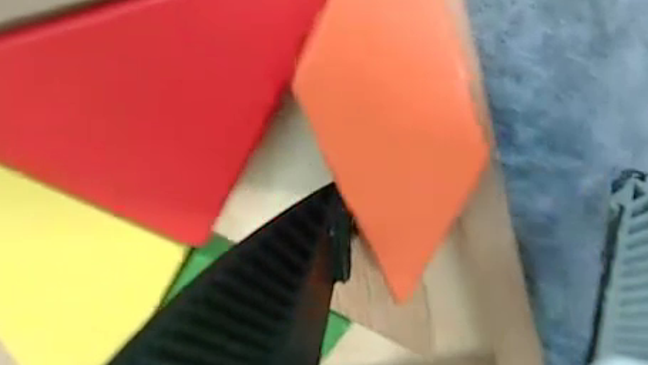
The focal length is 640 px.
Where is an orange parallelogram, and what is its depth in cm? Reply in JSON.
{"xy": [395, 103], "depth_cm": 10.6}
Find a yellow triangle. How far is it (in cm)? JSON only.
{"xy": [33, 261], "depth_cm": 12.7}
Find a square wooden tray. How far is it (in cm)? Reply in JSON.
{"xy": [493, 261], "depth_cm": 12.7}
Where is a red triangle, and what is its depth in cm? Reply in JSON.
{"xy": [131, 117], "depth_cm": 11.3}
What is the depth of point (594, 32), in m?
0.113
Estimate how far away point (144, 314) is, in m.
0.133
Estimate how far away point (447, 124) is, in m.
0.108
